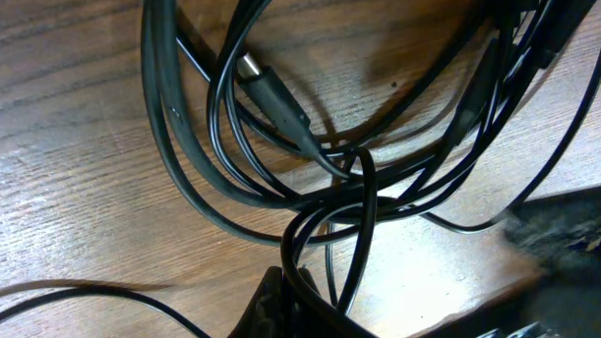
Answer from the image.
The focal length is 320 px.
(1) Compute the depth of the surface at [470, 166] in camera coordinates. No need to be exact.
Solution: It's about 6 inches away.
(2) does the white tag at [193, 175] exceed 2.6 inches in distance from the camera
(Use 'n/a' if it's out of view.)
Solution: n/a
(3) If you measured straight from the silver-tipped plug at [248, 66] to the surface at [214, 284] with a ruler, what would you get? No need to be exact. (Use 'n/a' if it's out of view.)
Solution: Approximately 4 inches.
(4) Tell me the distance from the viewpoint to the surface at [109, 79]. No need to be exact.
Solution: 3 inches.
